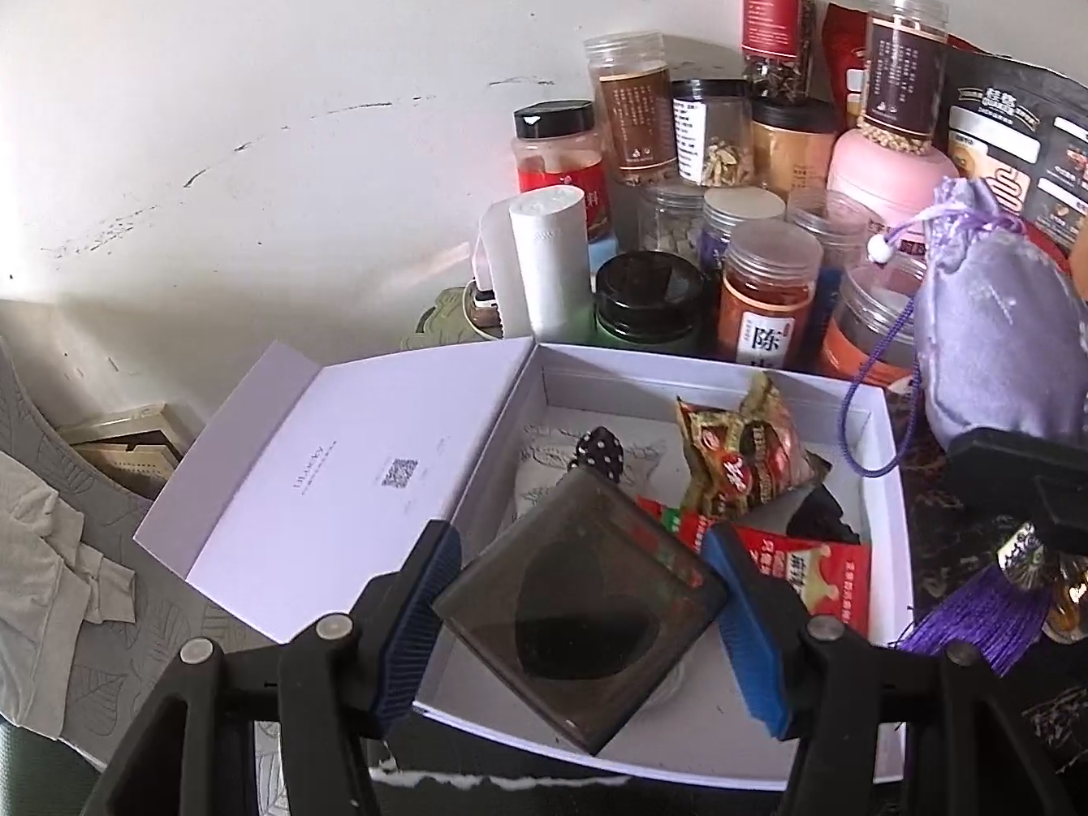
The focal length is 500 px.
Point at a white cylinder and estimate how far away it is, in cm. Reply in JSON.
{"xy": [550, 230], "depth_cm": 30.5}
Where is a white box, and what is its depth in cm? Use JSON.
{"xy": [279, 512], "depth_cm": 28.4}
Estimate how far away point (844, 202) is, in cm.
31.5
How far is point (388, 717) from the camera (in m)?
0.06
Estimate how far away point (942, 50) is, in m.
0.21
